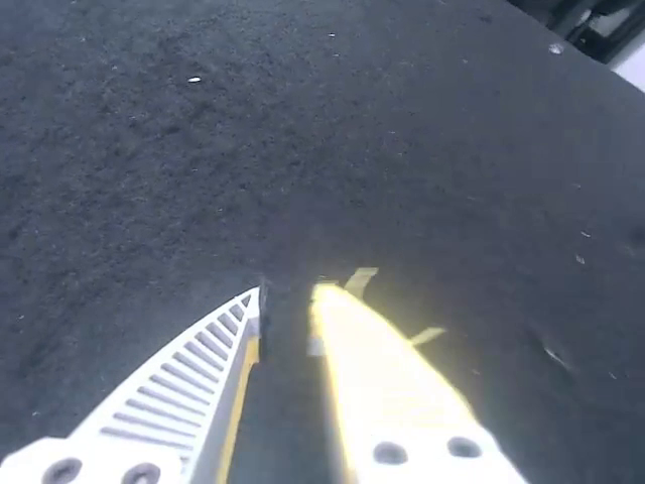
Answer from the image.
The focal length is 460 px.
- Depth estimate for point column 503, row 147, please.
- about 11 in
- Which is nearer to the camera, would you say: point column 640, row 427 or point column 340, row 15?
- point column 640, row 427
- Find the depth of point column 525, row 420.
- about 8 in
- Along the viewing direction, how far away is point column 608, row 87?
- about 14 in
- How distant is point column 627, row 171 from point column 340, row 15?
- about 9 in
- Does point column 45, row 134 lie farther from the camera than point column 627, row 171? Write 1 for yes and 0 for no.
- 0
- What is the Euclidean distance between point column 503, row 147 and point column 525, row 420?
- about 6 in
